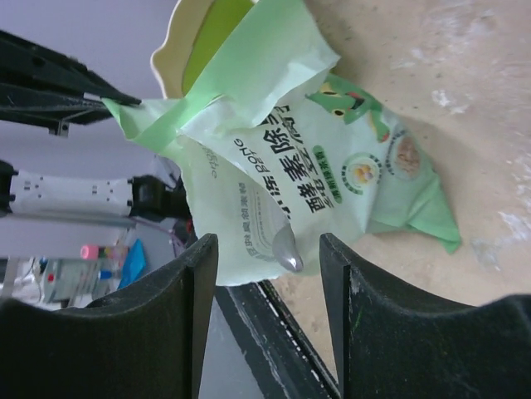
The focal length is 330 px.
Distance from the fingertips to the bag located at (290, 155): 4.5 in.
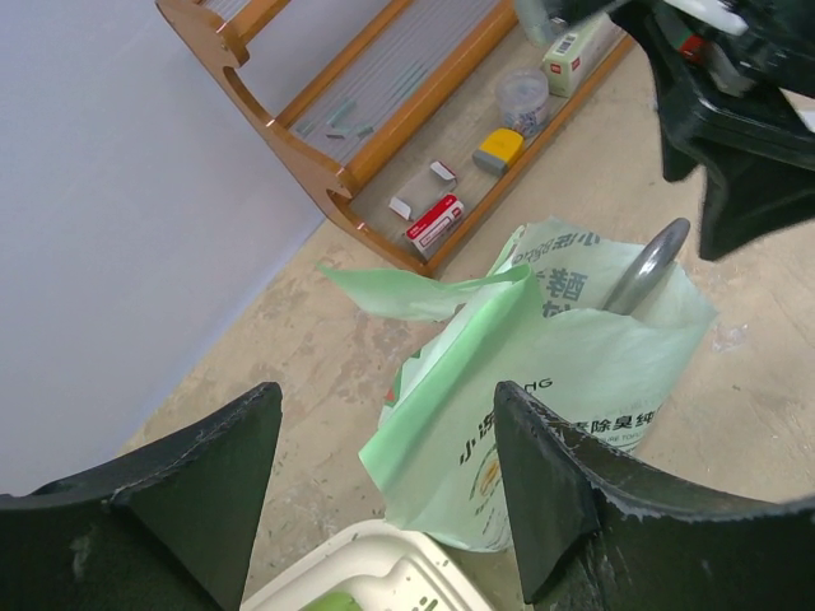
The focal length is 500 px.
Distance from the fingertips to the bag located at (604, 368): 6.0 in.
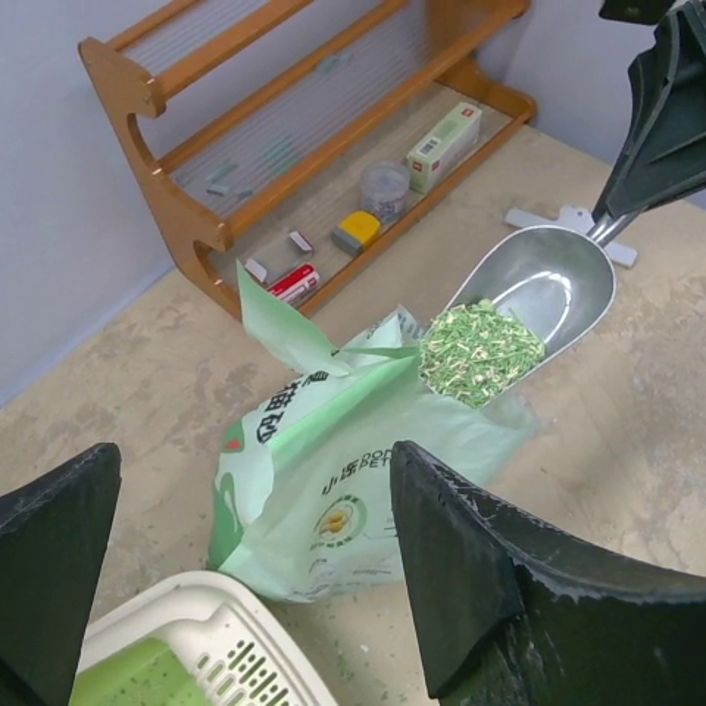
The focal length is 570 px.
Distance from the fingertips to the litter box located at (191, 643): 14.0 in.
